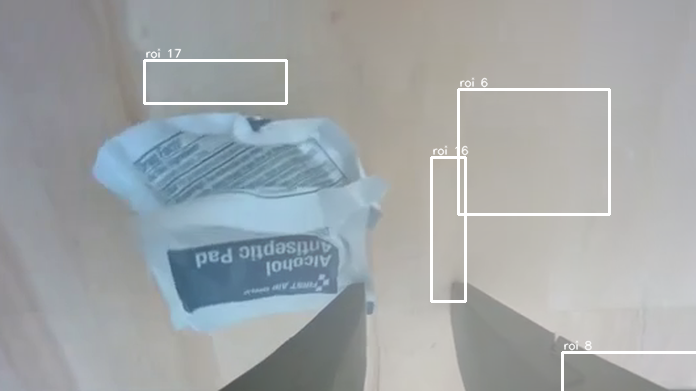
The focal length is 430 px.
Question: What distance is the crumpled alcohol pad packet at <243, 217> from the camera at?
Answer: About 8.7 cm

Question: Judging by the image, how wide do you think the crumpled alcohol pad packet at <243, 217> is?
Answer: About 5.1 cm

